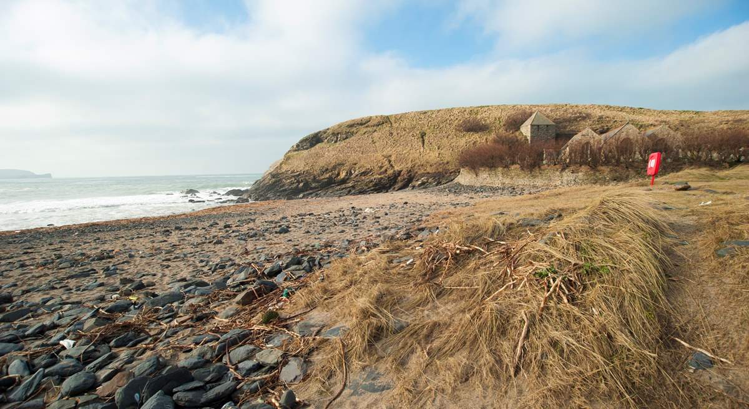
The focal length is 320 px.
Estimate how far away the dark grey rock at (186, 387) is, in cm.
216.4
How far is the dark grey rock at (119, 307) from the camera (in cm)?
385.0
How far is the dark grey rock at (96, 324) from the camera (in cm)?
328.5
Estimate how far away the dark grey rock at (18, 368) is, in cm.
256.6
